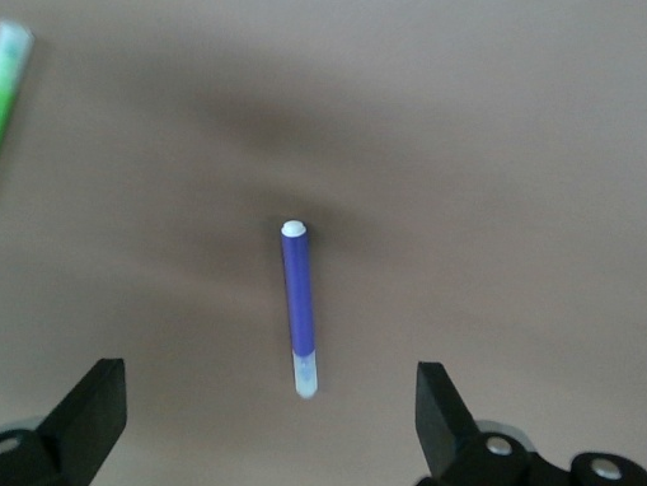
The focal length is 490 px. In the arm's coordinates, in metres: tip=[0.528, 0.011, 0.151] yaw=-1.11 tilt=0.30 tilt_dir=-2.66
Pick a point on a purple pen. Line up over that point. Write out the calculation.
Purple pen: pixel (295, 238)
Where the gripper would land: (284, 196)
Gap right in the picture ≈ 0.006 m
Gap up in the picture ≈ -0.023 m
Picture right, in the arm's axes = (cos(yaw), sin(yaw)) = (cos(-1.11), sin(-1.11)) = (0.445, -0.896)
Picture up, in the arm's axes = (-sin(yaw), cos(yaw)) = (0.896, 0.445)
Move = gap right * picture right + gap up * picture up = 0.006 * (0.445, -0.896) + (-0.023) * (0.896, 0.445) = (-0.018, -0.016) m
Target = tip + move = (0.528, 0.011) + (-0.018, -0.016) = (0.510, -0.005) m
Distance to move = sqrt((-0.018)^2 + (-0.016)^2) = 0.024 m
Lined up before the move (within 0.02 m)? 0.024 >= 0.02, so no
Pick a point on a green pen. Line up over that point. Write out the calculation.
Green pen: pixel (10, 47)
Where the gripper would land: (284, 196)
Gap right in the picture ≈ -0.146 m
Gap up in the picture ≈ 0.093 m
Picture right, in the arm's axes = (cos(yaw), sin(yaw)) = (cos(-1.11), sin(-1.11)) = (0.445, -0.896)
Picture up, in the arm's axes = (-sin(yaw), cos(yaw)) = (0.896, 0.445)
Move = gap right * picture right + gap up * picture up = -0.146 * (0.445, -0.896) + 0.093 * (0.896, 0.445) = (0.018, 0.172) m
Target = tip + move = (0.528, 0.011) + (0.018, 0.172) = (0.546, 0.183) m
Distance to move = sqrt(0.018^2 + 0.172^2) = 0.173 m
Lined up before the move (within 0.02 m)? 0.173 >= 0.02, so no
